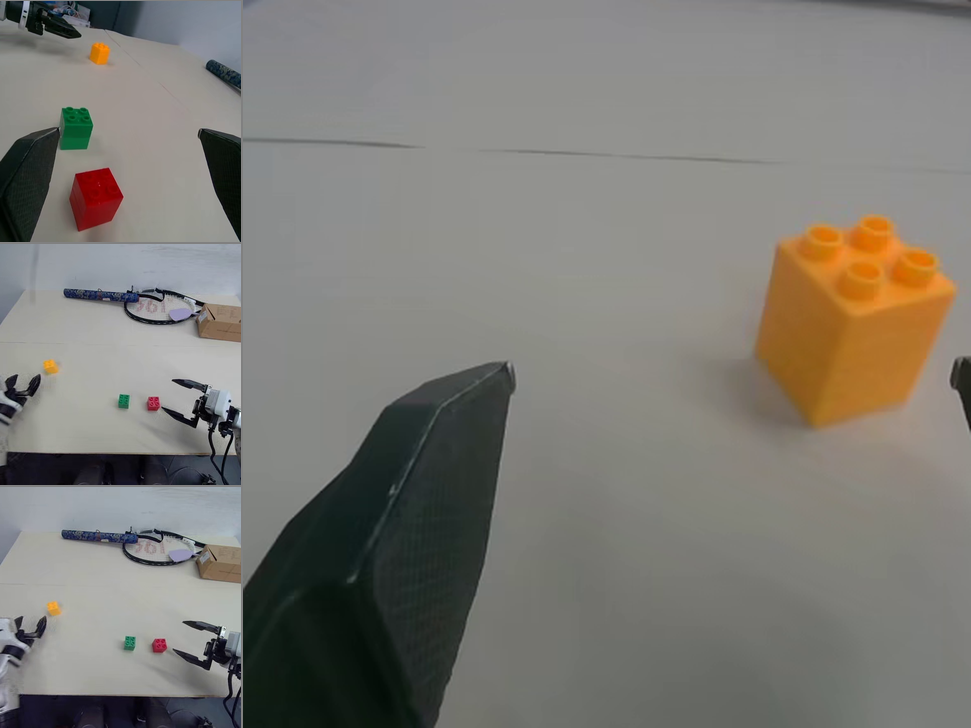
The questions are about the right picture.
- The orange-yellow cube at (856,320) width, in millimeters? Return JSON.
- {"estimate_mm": 40}
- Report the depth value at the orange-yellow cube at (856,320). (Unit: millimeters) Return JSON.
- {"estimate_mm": 136}
